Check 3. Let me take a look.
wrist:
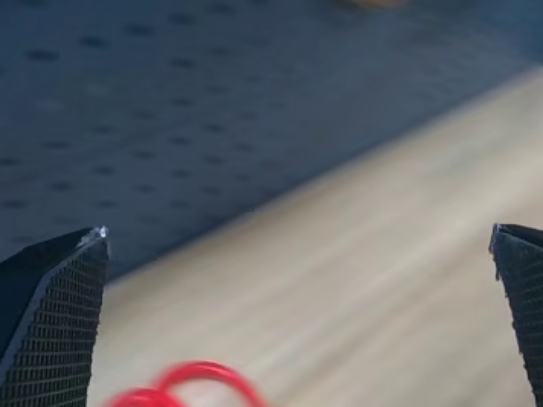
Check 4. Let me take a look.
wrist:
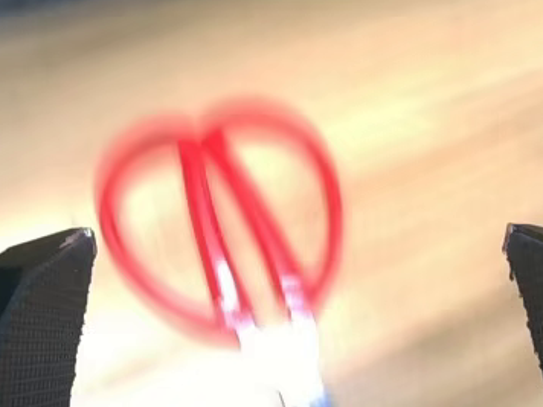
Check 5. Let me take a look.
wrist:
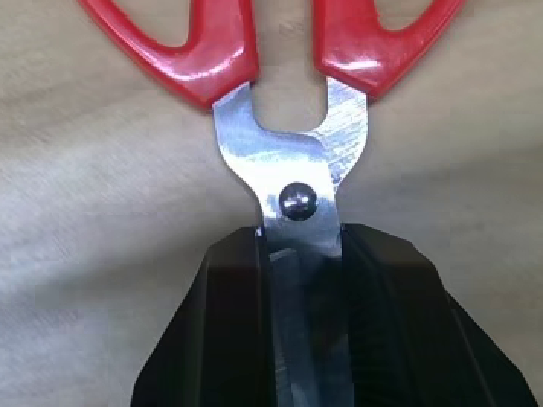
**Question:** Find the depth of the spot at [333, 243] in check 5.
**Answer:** 0.099 metres

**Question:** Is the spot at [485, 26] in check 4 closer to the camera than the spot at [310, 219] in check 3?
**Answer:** yes

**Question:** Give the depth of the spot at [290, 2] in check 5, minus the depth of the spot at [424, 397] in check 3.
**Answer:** -0.223 metres

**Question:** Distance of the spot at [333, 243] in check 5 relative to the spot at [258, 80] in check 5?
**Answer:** 0.031 metres

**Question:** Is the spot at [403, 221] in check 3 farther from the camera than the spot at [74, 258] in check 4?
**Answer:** yes

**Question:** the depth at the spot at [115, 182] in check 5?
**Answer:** 0.102 metres

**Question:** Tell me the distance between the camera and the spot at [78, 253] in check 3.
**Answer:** 0.088 metres

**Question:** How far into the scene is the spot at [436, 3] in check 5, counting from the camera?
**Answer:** 0.103 metres

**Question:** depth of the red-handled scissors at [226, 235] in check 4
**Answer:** 0.223 metres

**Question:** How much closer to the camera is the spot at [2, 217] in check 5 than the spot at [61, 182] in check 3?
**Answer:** 0.188 metres

